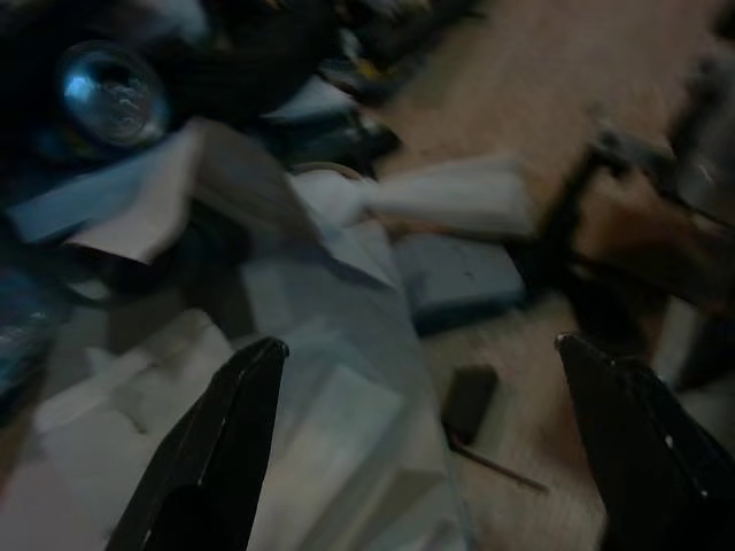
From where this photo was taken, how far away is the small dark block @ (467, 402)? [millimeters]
206

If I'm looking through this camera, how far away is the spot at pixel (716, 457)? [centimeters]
6.7

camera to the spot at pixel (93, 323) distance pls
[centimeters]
26.0

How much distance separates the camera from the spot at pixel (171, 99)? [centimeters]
28.1

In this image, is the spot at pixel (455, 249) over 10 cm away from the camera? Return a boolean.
True

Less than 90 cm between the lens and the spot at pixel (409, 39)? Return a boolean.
True

